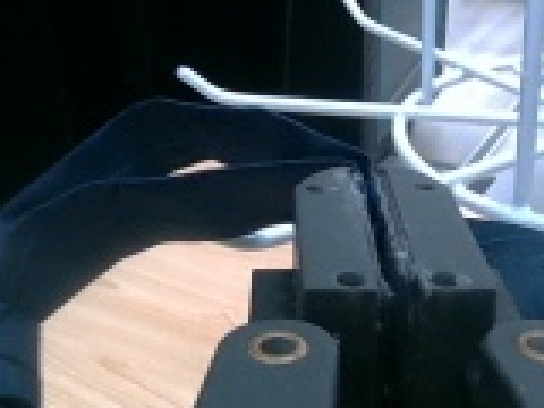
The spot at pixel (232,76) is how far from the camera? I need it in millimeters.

1476 mm

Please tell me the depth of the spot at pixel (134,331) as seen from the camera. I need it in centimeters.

42.4 cm

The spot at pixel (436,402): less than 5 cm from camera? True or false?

false

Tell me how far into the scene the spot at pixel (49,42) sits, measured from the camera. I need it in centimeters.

135.1 cm

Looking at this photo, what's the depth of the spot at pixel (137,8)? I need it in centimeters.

139.6 cm

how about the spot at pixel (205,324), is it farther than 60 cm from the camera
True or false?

false

